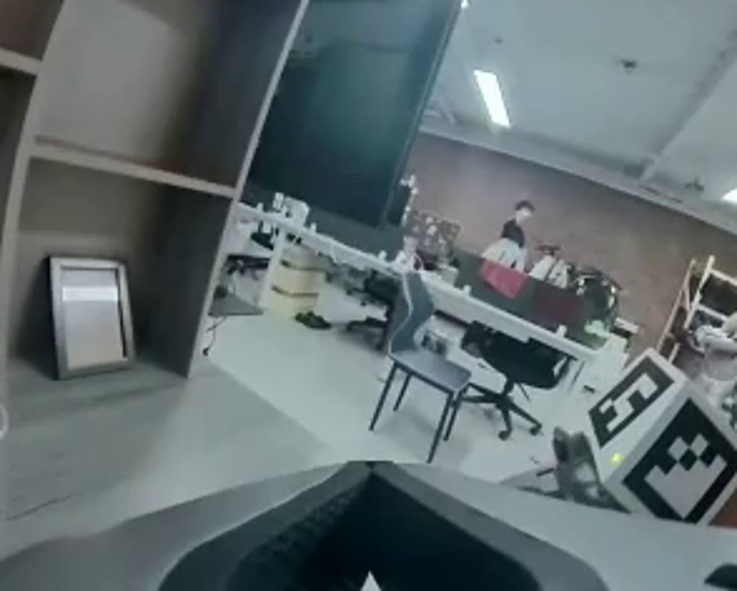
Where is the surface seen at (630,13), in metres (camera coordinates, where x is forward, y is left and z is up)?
(1.815, -1.751, 1.838)

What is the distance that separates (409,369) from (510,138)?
380.3 cm

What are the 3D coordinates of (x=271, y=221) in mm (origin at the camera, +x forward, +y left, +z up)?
(2986, 793, 606)

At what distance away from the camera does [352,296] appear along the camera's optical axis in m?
4.583

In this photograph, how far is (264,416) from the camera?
504 mm

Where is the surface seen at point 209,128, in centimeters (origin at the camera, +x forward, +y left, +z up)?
(46.7, 22.1, 23.0)

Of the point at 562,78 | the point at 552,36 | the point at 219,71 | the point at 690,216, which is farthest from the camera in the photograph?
the point at 690,216

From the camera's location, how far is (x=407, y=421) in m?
2.180

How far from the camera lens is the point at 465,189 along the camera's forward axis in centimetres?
456.3

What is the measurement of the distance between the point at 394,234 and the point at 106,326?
2203 mm

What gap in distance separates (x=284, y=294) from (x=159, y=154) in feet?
8.662

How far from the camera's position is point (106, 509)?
265 mm

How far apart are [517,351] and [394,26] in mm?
2034

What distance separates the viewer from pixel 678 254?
3796mm

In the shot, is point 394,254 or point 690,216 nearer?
point 394,254

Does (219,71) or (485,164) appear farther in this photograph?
(485,164)

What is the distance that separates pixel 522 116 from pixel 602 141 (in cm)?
101.8

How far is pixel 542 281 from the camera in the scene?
210.8cm

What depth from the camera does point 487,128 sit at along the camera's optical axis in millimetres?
4439

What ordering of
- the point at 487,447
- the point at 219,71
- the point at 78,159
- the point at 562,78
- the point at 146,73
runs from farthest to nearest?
1. the point at 562,78
2. the point at 487,447
3. the point at 219,71
4. the point at 146,73
5. the point at 78,159

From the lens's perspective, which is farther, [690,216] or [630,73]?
[690,216]

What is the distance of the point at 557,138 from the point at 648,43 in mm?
2209

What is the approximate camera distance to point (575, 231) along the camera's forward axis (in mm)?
4213
